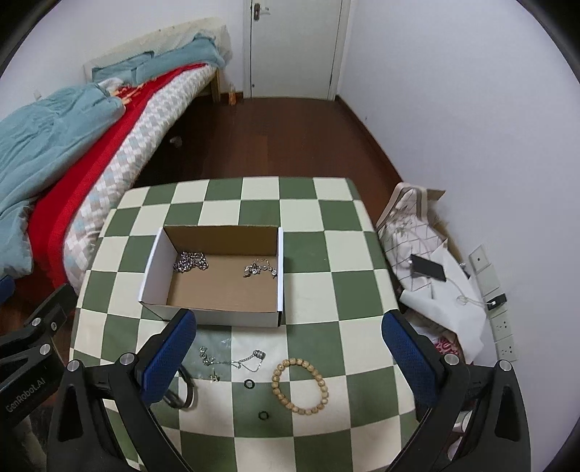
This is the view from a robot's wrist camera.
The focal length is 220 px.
Input: What's nearer the camera in this picture, the surface at (372, 238) or the surface at (164, 171)? Answer in a sentence.
Output: Checking the surface at (372, 238) against the surface at (164, 171), the one with less depth is the surface at (372, 238).
Input: Can you tell how far the surface at (120, 207) is from the camera, in metres? Answer in a sentence.
Output: The surface at (120, 207) sits 0.390 m from the camera.
Input: How far back from the lens is the surface at (157, 360), in metres? Answer in a sentence.
Output: The distance from the camera to the surface at (157, 360) comes out to 0.065 m.
Input: Which sits closer to the camera, the surface at (198, 162) or the surface at (212, 349), in this frame? Answer in a sentence.
Output: In this photo, of the surface at (198, 162) and the surface at (212, 349), the one closer to the camera is the surface at (212, 349).
Input: 0.2 m — is the surface at (354, 351) closer than that to the camera? (yes/no)
Output: no
Input: Measure the surface at (164, 171) to the surface at (157, 360), straight line. Use metres. Answer in a sentence.
Output: Between the surface at (164, 171) and the surface at (157, 360), the distance is 1.339 m.
Input: how far the surface at (198, 162) from the surface at (372, 238)
Use metres. Answer in a sentence.
Output: The 3D distance between the surface at (198, 162) and the surface at (372, 238) comes to 1.142 m.
